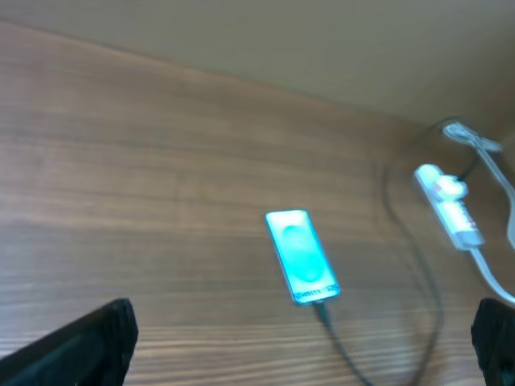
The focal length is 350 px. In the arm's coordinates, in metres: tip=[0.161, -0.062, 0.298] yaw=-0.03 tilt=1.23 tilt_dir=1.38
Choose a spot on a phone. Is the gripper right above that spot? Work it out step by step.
Phone: pixel (308, 272)
Spot straight below the gripper: below the image
Gap right in the image ≈ 0.139 m
Gap up in the image ≈ 0.205 m
Image right, in the arm's axes = (cos(yaw), sin(yaw)) = (cos(-0.03), sin(-0.03)) = (1.000, -0.030)
Image up, in the arm's axes = (-sin(yaw), cos(yaw)) = (0.030, 1.000)
Move = gap right * image right + gap up * image up = 0.139 * (1.000, -0.030) + 0.205 * (0.030, 1.000) = (0.145, 0.201) m
Goal = tip + move = (0.161, -0.062) + (0.145, 0.201) = (0.306, 0.139) m
Distance to move = sqrt(0.145^2 + 0.201^2) = 0.248 m
Lined up (within 0.02 m)? 0.248 >= 0.02, so no
